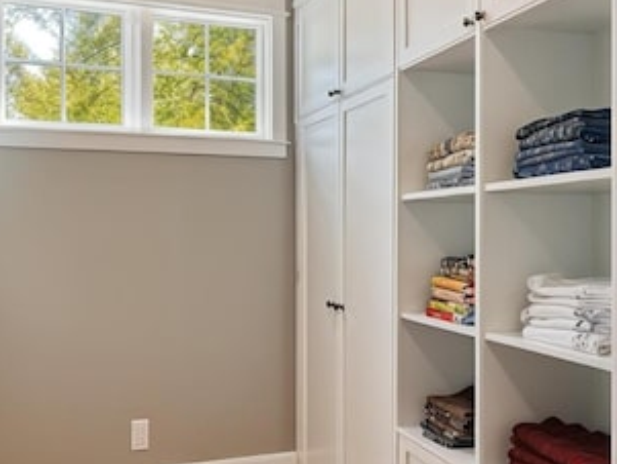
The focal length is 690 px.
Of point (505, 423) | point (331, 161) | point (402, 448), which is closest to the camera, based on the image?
point (505, 423)

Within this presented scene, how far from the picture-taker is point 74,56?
313 centimetres

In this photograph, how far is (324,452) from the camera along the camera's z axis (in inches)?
117

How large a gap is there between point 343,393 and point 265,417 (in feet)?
2.21

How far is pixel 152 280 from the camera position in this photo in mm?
3134

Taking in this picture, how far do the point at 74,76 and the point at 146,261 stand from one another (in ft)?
2.93

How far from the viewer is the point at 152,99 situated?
320 centimetres

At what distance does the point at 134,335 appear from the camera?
122 inches

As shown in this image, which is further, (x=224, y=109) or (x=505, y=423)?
(x=224, y=109)

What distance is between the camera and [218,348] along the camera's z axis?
3.23m

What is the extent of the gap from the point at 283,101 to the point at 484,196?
1.67 m

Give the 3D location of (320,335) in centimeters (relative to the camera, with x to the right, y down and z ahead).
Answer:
(6, 46, 305)

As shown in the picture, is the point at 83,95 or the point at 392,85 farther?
the point at 83,95

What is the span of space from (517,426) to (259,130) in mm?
1984

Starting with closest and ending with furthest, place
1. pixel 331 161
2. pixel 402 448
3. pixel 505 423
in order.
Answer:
1. pixel 505 423
2. pixel 402 448
3. pixel 331 161

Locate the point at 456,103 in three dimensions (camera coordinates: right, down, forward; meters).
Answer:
(0.51, -0.44, 2.36)

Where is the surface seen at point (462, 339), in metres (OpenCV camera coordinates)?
(0.54, 0.38, 2.40)

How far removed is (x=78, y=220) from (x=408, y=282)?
5.05 ft

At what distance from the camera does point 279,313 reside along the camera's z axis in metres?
3.33

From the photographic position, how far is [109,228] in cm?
307

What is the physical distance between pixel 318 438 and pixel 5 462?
1.34m

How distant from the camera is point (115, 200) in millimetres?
3083

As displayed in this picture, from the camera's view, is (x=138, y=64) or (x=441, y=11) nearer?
(x=441, y=11)
